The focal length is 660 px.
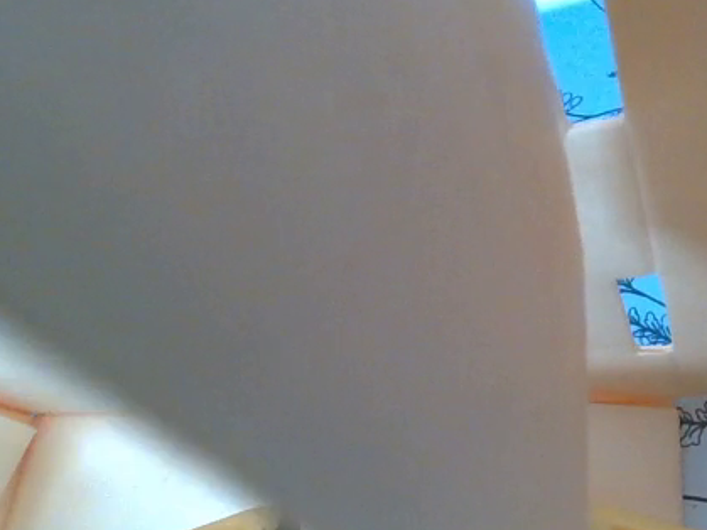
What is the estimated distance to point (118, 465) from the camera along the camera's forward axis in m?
0.150

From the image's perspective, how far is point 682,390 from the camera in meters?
0.099

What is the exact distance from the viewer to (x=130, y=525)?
0.142 meters

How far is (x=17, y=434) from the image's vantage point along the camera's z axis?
161 mm

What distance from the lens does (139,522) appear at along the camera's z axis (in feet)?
0.464

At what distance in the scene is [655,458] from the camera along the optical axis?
96mm

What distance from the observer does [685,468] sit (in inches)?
3.69
